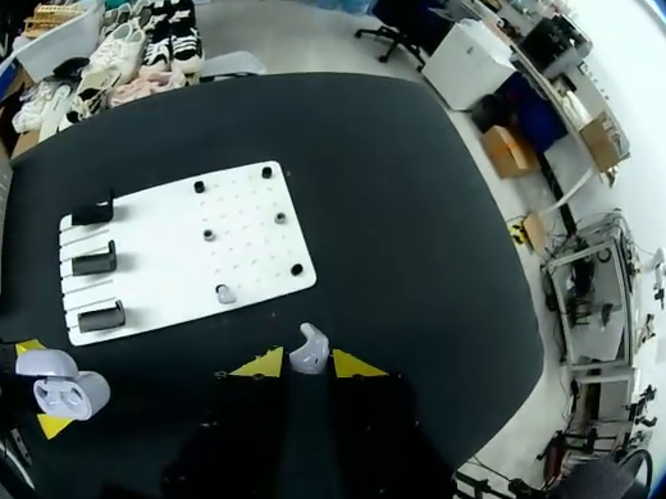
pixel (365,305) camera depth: 30.7 centimeters
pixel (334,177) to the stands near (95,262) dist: 30.4 centimeters
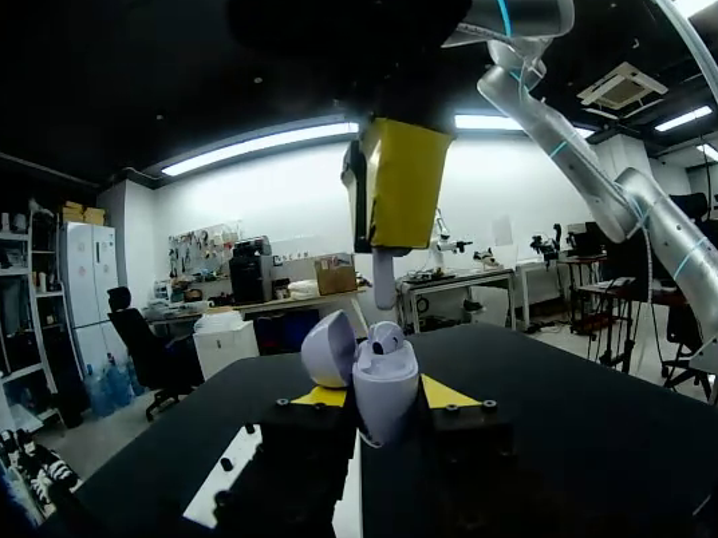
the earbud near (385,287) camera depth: 9.8 centimeters
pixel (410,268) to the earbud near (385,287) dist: 298.1 centimeters
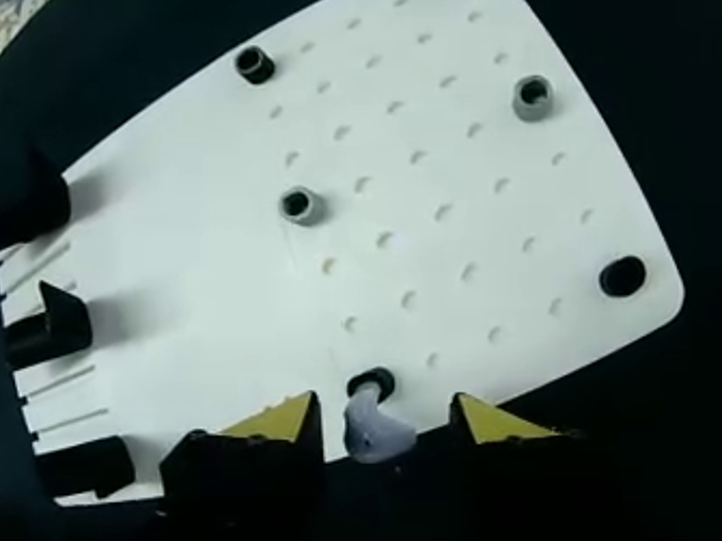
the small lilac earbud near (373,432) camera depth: 10.5 centimeters
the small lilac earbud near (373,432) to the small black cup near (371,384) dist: 2.3 centimeters
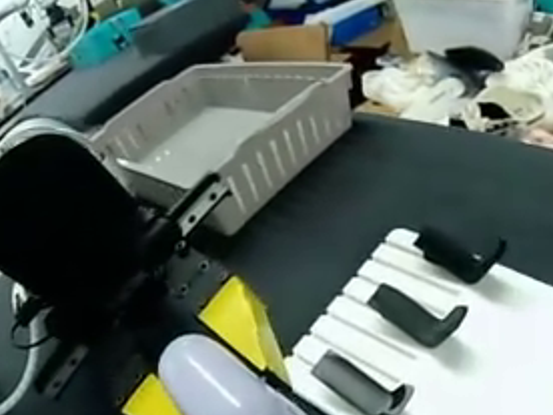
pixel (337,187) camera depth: 43.1 centimeters
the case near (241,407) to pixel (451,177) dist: 34.6 centimeters
